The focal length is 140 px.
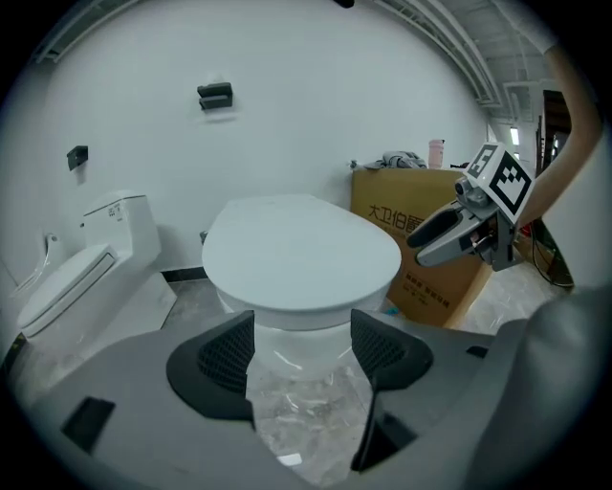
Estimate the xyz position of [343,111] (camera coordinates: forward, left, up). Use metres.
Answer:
(0.706, -0.238, 0.823)

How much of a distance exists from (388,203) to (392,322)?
72.6cm

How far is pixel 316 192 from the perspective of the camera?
2.880 feet

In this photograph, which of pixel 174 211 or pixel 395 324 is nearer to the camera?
pixel 395 324

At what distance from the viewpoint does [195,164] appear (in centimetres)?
61.6

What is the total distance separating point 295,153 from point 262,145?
19.2 cm

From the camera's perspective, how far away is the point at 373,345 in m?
0.067

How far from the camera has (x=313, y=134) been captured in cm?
72.9

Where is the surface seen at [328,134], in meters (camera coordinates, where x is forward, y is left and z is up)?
(0.748, -0.137, 0.654)

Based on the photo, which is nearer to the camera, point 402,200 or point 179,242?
point 402,200

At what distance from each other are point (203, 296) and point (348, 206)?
3.634 ft

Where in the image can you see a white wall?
(307,104)

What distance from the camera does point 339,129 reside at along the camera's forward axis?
2.463 ft

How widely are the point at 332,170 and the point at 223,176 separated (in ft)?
2.116

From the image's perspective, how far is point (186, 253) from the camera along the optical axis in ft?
2.558

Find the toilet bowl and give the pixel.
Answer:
(296,338)

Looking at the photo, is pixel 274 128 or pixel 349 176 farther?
pixel 349 176

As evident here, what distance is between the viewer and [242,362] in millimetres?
66

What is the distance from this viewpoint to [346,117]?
2.381 ft
